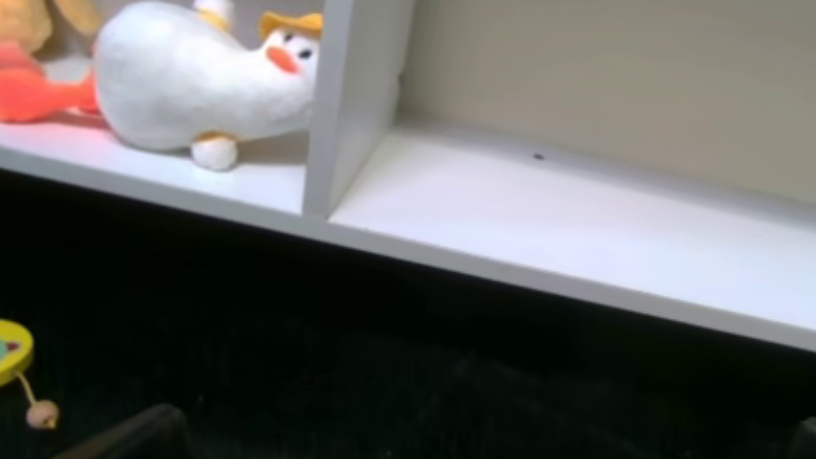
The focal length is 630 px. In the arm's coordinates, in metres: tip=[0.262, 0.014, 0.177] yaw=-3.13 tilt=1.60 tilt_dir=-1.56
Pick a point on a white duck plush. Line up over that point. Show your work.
White duck plush: at (193, 92)
Spot straight below the gripper: below the image
Offset right in the image ≈ -0.148 m
Offset up in the image ≈ 0.232 m
Image right, in the arm's axes = (cos(yaw), sin(yaw)) = (cos(-3.13), sin(-3.13)) = (-1.000, -0.012)
Image up, in the arm's axes = (-sin(yaw), cos(yaw)) = (0.012, -1.000)
Move = offset right × image right + offset up × image up = -0.148 × (-1.000, -0.012) + 0.232 × (0.012, -1.000) = (0.151, -0.230) m
New position = tip + move = (0.262, 0.014) + (0.151, -0.230) = (0.413, -0.216) m
Distance to move = √(0.151² + (-0.230)²) = 0.275 m
Lined up before moving (within 0.02 m)? 0.275 ≥ 0.02, so no
